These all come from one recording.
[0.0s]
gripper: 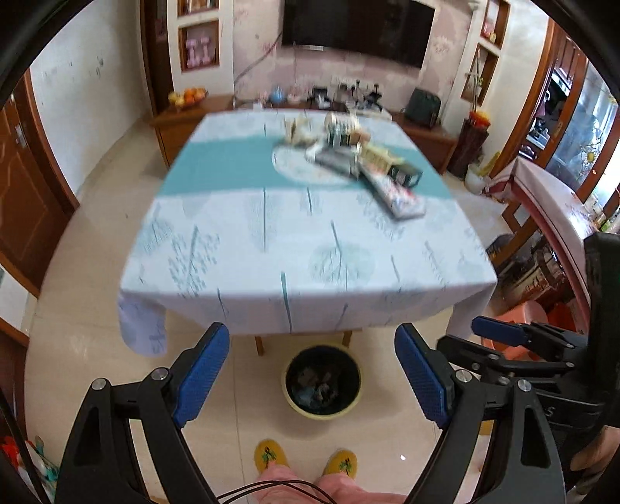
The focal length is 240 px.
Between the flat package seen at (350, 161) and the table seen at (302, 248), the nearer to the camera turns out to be the table.
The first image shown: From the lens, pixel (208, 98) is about 125.9cm away.
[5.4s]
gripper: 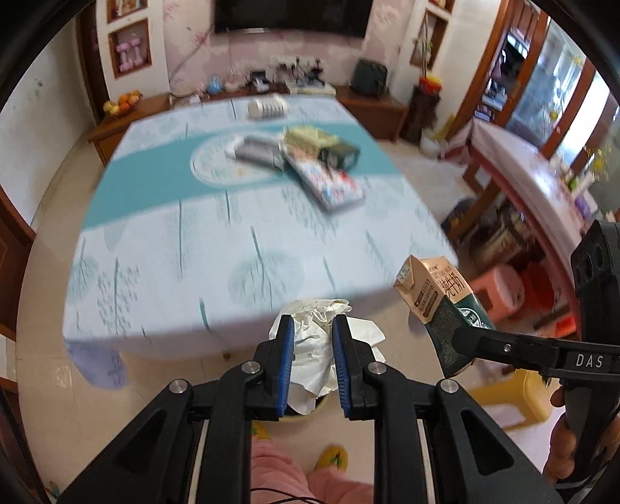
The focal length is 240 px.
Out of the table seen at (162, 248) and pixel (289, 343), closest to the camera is pixel (289, 343).
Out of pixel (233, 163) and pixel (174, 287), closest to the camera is pixel (174, 287).
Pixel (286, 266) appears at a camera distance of 31.2cm.
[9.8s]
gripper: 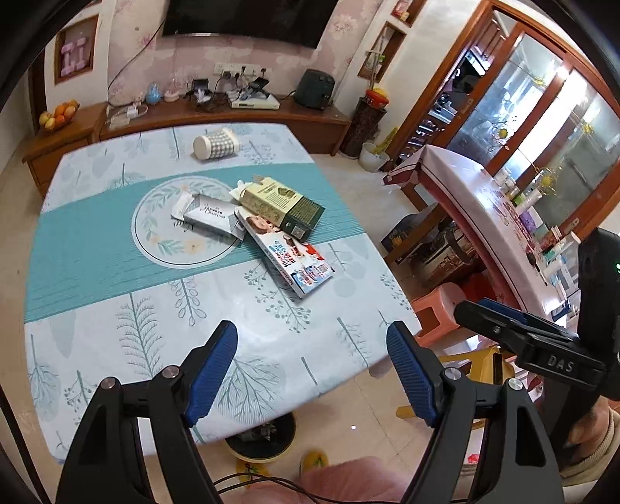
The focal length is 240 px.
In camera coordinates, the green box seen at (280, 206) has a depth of 36.7cm.
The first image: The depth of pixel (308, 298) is 31.9cm.
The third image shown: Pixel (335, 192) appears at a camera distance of 51.9cm.
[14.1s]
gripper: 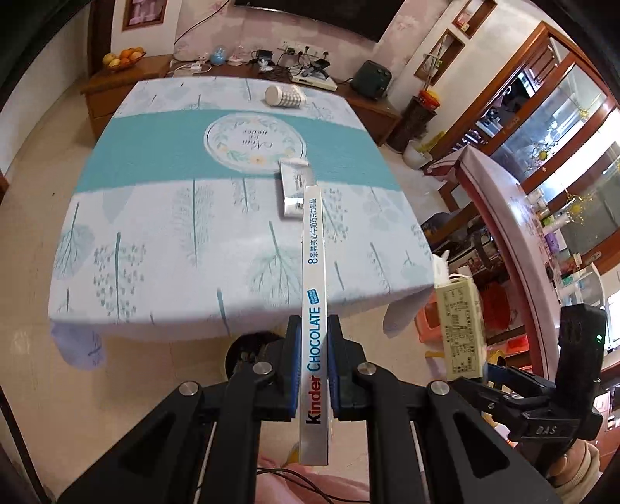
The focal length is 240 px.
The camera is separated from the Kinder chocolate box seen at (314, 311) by 11.6cm.
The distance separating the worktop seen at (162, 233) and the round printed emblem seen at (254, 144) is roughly 24.3cm.
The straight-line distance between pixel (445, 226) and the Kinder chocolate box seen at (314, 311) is 126.3cm.
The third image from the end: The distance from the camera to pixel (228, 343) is 32.8cm.
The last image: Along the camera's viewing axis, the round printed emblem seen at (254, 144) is 40.4cm out.
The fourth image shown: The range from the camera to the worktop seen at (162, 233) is 27.5cm.
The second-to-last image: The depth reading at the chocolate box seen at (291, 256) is 35.3cm.
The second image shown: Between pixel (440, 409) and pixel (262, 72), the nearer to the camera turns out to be pixel (440, 409).
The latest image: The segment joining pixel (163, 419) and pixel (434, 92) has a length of 254.5cm.
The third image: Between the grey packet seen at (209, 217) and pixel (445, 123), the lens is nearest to the grey packet seen at (209, 217).
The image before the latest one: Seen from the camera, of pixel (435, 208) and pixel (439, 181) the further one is pixel (435, 208).
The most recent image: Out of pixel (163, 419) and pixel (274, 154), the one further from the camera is pixel (274, 154).
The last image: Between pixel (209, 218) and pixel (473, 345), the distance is 33.4cm.
